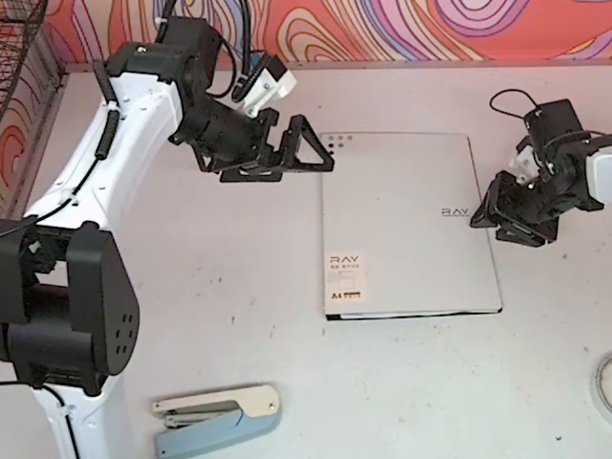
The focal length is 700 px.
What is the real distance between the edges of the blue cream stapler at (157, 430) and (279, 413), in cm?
14.6
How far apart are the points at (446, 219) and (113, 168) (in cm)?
58.0
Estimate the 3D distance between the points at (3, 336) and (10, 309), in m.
0.027
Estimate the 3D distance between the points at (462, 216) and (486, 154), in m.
0.129
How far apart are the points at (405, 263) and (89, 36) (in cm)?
68.6
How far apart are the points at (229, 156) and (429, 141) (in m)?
0.435
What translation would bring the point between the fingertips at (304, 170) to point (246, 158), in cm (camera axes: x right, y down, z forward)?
-5.7, -1.8, -8.6
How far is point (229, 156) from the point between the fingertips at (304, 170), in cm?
11.5
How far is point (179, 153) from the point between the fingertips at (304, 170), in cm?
18.5
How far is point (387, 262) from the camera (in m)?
0.970
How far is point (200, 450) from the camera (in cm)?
81.1
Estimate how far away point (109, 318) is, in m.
0.515
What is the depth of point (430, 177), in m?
1.079
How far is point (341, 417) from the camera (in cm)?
85.3
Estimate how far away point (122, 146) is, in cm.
57.4
